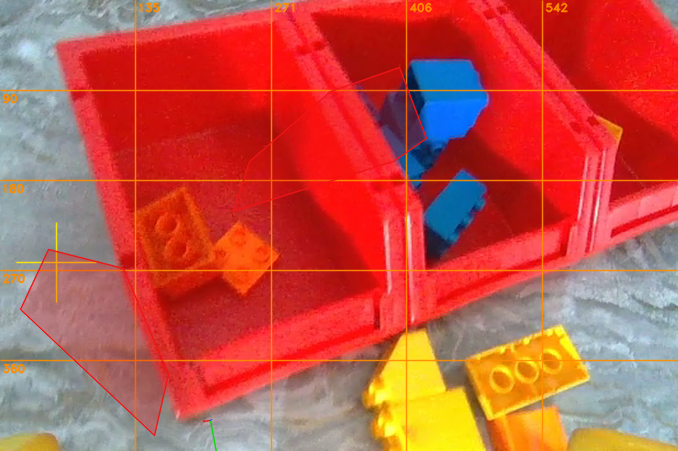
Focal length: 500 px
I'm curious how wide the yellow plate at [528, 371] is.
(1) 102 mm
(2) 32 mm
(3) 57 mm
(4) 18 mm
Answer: (2)
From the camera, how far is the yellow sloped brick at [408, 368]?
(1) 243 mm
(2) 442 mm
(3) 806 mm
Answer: (1)
